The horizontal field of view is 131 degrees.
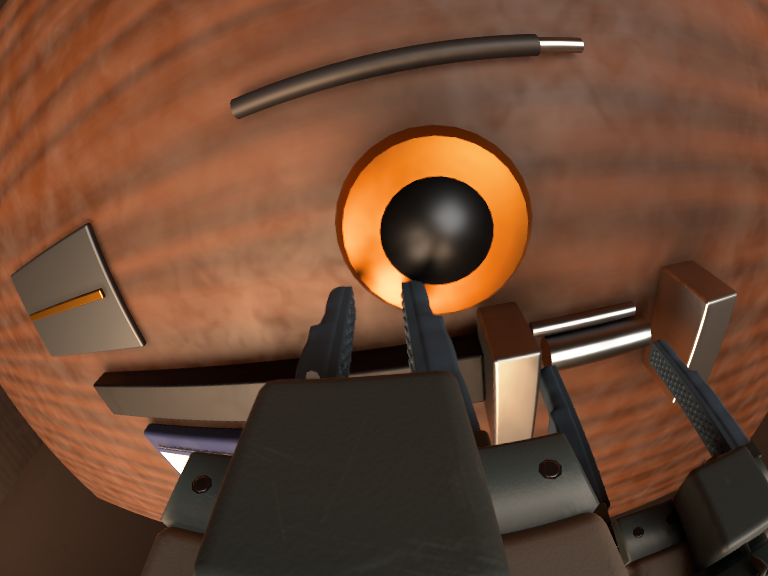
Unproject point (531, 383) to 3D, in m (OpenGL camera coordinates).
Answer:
(0.088, -0.057, -0.183)

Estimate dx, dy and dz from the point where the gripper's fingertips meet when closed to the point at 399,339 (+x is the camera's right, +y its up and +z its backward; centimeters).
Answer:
(1.4, -3.3, -7.8)

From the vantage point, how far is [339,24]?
0.151m

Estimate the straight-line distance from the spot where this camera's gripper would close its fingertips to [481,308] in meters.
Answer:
0.091

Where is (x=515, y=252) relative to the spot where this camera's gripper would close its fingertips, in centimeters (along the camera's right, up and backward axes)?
(6.8, 2.3, 1.2)

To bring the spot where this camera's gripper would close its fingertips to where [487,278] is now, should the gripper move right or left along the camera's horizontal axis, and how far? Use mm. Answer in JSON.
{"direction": "right", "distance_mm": 55}

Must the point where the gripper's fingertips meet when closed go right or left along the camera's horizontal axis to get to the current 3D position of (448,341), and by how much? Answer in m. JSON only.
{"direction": "right", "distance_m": 0.025}

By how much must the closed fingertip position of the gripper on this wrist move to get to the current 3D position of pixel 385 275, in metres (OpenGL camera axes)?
(0.004, 0.012, 0.003)

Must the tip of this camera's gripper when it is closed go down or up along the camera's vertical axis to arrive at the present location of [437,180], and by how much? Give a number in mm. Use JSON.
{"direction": "up", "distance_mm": 53}

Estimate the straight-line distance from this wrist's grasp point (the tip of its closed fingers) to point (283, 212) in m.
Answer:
0.091

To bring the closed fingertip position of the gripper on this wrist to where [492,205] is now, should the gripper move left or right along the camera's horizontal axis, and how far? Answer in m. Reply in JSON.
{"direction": "right", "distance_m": 0.053}

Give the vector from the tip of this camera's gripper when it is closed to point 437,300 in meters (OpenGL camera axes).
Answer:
(0.030, -0.001, -0.002)

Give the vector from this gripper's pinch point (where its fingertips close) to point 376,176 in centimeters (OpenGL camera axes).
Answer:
(0.0, 5.5, 2.4)

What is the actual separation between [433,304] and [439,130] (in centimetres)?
8.6

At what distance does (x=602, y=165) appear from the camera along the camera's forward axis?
17.7 centimetres

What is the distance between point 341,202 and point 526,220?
89mm

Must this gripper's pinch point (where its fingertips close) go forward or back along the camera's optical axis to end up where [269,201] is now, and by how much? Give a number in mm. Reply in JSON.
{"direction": "forward", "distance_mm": 35}

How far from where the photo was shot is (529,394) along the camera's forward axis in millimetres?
188

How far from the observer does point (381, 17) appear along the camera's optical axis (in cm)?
14.8
